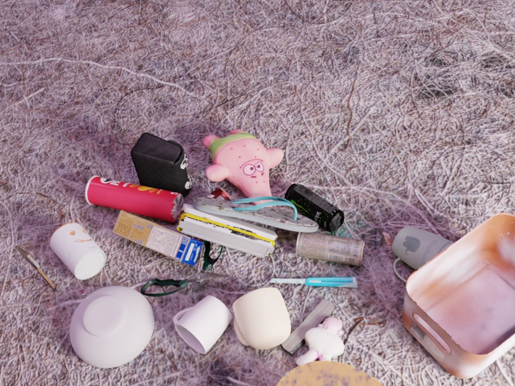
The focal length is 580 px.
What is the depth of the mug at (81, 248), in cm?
127.8
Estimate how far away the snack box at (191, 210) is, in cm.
128.7
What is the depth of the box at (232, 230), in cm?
122.0
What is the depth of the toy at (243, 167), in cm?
132.9
